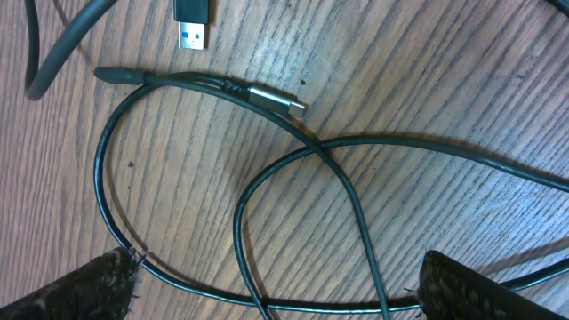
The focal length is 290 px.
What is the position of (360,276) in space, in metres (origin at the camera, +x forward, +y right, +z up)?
(0.165, 0.045, -0.067)

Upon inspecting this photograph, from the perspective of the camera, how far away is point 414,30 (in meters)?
0.12

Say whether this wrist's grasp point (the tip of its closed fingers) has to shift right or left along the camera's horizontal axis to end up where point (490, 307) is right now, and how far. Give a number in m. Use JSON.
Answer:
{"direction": "right", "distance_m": 0.048}

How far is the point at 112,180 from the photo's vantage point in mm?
184

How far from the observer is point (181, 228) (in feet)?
0.60

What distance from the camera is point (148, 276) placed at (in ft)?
0.66

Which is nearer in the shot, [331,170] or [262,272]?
[331,170]

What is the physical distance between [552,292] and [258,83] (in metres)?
0.18

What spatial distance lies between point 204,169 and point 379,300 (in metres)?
0.13

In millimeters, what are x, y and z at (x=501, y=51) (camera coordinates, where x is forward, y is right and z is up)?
(120, 92, 45)

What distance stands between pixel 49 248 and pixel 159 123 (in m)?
0.15

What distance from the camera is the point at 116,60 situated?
160mm

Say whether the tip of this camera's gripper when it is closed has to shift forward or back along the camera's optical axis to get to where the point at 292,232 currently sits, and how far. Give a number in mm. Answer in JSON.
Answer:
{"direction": "forward", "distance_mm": 71}

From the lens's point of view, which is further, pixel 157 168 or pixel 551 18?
pixel 157 168

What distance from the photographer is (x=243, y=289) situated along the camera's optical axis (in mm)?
186

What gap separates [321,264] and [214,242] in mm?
67

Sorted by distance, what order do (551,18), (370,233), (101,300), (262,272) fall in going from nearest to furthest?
(101,300)
(551,18)
(370,233)
(262,272)

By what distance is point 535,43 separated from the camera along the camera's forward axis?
0.12 metres

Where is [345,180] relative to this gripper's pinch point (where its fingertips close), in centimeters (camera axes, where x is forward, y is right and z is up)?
(5.2, 3.3, 2.4)

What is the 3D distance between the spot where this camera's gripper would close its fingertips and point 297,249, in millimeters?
77

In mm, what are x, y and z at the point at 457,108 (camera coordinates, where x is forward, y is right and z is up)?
(130, 79, 23)

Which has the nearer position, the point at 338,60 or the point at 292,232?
the point at 338,60

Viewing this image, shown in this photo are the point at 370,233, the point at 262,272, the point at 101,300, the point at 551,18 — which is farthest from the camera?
the point at 262,272

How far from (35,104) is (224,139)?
0.422 feet

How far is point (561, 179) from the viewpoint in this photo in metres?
0.13

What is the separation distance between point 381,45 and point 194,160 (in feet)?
0.38

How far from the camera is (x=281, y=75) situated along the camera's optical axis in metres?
0.14
